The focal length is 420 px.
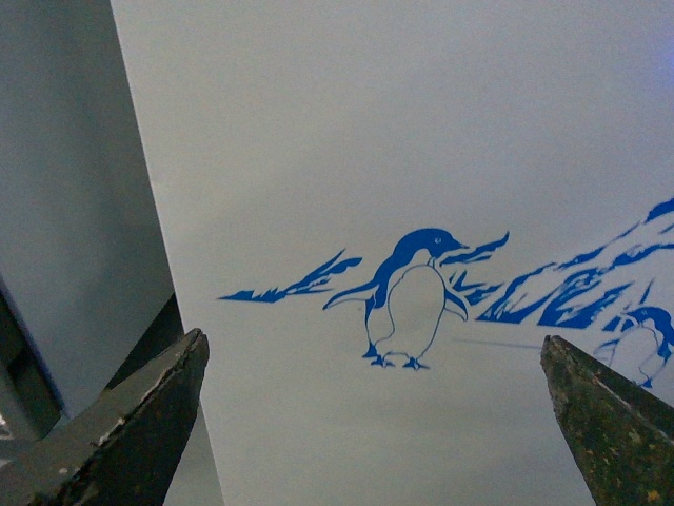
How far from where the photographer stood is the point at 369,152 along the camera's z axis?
0.237 m

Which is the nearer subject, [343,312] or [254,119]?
[254,119]

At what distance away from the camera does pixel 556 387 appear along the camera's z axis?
0.094 m

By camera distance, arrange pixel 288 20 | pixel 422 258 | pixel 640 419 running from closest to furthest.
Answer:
pixel 640 419 < pixel 288 20 < pixel 422 258

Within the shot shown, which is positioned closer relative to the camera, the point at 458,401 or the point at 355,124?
the point at 355,124

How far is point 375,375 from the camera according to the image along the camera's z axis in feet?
1.027

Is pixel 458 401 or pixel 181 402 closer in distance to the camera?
pixel 181 402

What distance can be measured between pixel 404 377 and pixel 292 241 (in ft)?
0.433

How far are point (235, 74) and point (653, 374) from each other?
12.80 inches

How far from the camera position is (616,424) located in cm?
7.6

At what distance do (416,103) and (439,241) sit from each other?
0.083 m

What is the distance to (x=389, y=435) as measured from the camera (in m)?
0.339

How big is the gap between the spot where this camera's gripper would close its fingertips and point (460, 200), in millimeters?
166

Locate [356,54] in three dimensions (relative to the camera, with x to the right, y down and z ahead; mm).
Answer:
(10, -104, 213)

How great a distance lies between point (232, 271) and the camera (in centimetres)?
28.5

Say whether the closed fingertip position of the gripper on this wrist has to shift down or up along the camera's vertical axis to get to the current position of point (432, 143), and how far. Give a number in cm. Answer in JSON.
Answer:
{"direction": "up", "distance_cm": 8.5}

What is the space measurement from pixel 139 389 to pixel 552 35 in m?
0.230

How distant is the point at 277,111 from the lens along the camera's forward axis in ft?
0.756

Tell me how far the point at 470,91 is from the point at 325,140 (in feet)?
0.264

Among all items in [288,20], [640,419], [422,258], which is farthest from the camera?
[422,258]

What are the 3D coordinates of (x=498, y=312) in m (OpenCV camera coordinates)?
(0.106, 0.035, 0.275)

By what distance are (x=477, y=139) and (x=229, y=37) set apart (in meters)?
0.142

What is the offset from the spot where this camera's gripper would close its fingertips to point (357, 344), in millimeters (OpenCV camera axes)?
(6, 40, 200)

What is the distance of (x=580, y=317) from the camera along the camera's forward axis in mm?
269

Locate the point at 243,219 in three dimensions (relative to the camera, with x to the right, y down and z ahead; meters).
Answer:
(-0.059, -0.025, 0.266)

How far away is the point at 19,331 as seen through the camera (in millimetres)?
466

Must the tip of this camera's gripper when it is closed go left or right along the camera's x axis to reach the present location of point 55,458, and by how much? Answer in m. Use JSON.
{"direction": "left", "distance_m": 0.050}
